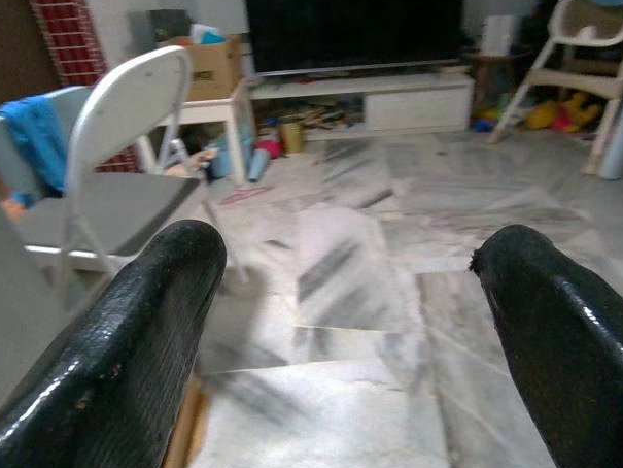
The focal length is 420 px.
depth order the point at (205, 266) vs the point at (402, 279) - farther - the point at (402, 279)
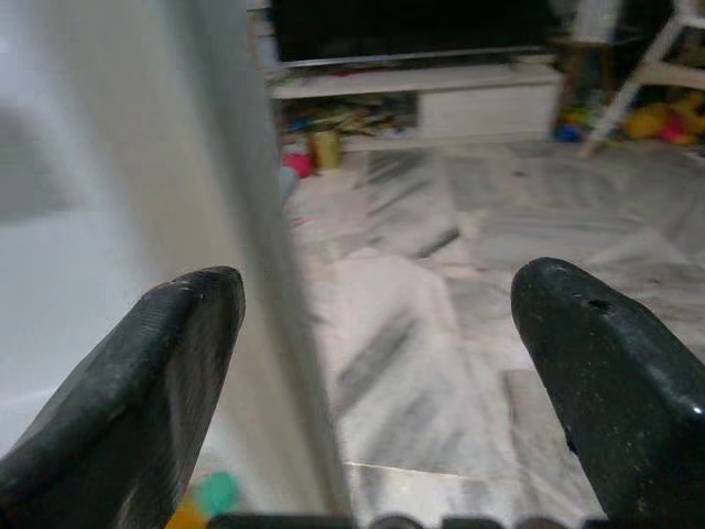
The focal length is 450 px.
depth order the point at (490, 487) vs the point at (447, 323) - farther - the point at (447, 323)
